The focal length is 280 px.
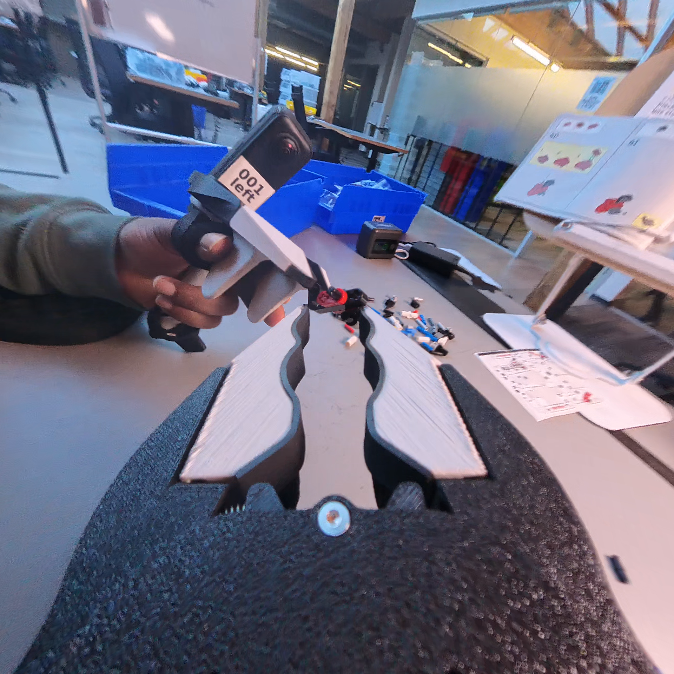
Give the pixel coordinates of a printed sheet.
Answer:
(540, 383)

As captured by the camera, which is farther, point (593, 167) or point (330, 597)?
point (593, 167)

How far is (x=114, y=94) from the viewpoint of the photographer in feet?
7.094

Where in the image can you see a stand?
[615,246]

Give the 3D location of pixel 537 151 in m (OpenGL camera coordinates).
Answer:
(0.283, 0.263, -0.399)

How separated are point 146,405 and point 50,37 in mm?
7667

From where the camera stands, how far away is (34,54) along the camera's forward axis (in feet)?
12.919

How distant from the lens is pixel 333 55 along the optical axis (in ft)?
14.552

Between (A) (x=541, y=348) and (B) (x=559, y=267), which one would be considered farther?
(B) (x=559, y=267)

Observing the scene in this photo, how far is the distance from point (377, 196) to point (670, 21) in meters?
3.933

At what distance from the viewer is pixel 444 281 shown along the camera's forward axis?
1.823ft

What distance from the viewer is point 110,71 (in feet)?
6.707

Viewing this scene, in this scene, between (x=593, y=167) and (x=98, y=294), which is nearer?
(x=98, y=294)

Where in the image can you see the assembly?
[336,298]

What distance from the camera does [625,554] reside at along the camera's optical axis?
0.215 m

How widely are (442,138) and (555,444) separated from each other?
559.3 cm

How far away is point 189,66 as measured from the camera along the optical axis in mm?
1794

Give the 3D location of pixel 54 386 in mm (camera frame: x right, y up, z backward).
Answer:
(-208, -37, -209)

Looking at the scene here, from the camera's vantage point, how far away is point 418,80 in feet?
15.574

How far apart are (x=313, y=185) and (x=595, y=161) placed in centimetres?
40.3
